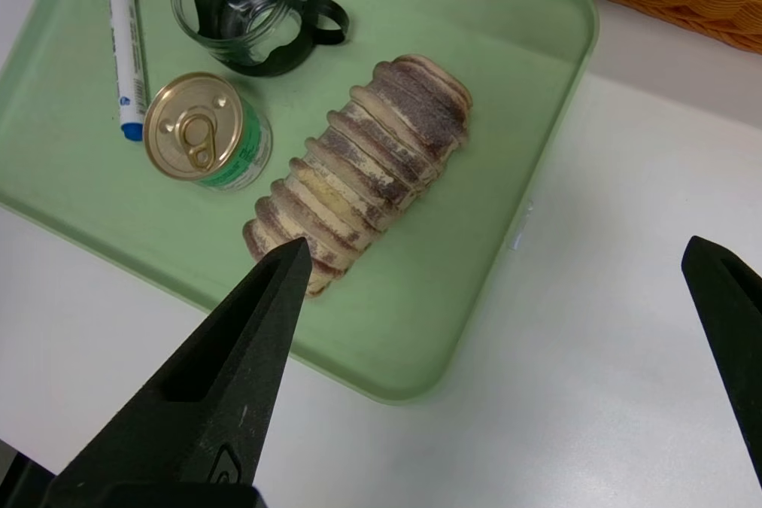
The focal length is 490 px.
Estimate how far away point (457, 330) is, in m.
0.283
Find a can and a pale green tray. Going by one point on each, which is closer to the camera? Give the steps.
Can: pixel (206, 129), depth: about 28.6 cm
Pale green tray: pixel (56, 166), depth: about 34.1 cm
Comparison: 28.6 < 34.1
Closer to the camera: can
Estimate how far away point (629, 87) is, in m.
0.285
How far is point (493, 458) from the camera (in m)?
0.272
